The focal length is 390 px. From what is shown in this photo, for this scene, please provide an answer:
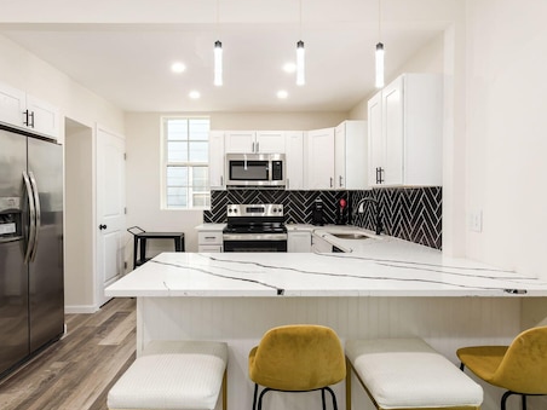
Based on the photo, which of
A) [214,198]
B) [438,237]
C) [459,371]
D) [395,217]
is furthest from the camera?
[214,198]

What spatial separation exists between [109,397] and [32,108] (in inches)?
100

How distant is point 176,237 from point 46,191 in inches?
86.5

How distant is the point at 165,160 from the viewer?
220 inches

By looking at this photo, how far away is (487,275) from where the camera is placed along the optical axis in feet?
6.50

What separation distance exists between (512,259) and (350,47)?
6.28ft

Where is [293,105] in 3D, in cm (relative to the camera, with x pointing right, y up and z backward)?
(25, 130, -510)

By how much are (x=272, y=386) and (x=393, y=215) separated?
275 centimetres

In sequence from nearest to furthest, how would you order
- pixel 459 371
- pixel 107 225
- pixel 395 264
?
1. pixel 459 371
2. pixel 395 264
3. pixel 107 225

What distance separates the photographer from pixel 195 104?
196 inches

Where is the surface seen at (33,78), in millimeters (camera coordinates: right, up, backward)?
(-1987, 1050, -3107)

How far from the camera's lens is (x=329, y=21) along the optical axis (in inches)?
92.3

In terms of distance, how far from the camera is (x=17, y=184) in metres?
2.69

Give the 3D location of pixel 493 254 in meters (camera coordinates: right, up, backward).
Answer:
(1.20, -0.27, -2.25)

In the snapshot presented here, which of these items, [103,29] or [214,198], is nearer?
[103,29]

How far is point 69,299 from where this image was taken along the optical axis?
4287mm

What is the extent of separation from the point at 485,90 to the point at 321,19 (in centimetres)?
102

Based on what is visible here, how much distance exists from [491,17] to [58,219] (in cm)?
343

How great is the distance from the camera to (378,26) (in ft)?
7.83

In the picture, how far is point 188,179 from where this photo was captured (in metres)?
5.66

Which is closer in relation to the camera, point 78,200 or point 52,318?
point 52,318

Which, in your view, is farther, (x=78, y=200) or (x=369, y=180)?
(x=78, y=200)

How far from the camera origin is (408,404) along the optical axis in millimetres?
1461
